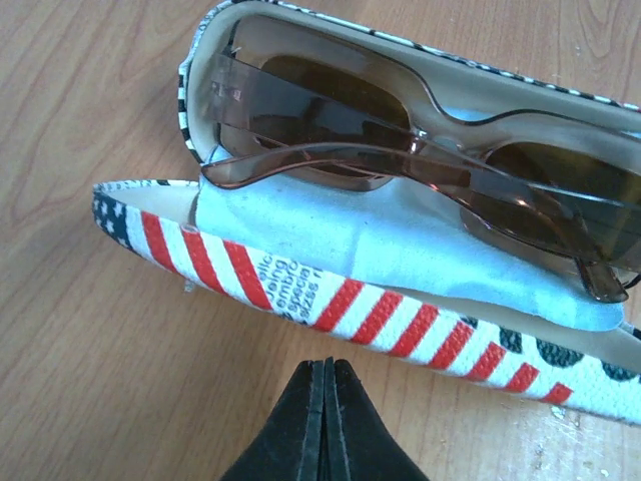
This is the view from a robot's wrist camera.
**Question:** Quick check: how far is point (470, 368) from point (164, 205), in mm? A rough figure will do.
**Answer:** 92 mm

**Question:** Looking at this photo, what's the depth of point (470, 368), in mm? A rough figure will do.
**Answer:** 72 mm

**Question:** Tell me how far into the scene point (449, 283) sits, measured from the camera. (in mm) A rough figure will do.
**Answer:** 119 mm

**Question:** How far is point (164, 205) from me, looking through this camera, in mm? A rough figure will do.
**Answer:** 115 mm

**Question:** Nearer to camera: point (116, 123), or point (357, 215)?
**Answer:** point (357, 215)

